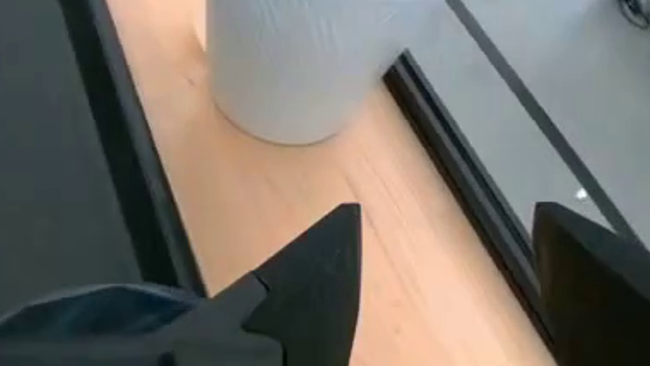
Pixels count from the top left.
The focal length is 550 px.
Would you say the white pot at pixel (312, 33) is less than 36 cm from the gripper's fingertips?
A: No
B: Yes
B
